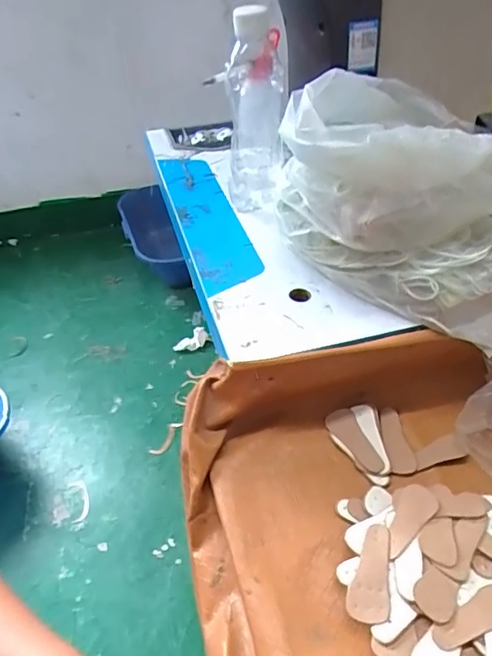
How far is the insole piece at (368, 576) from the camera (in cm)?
32.3
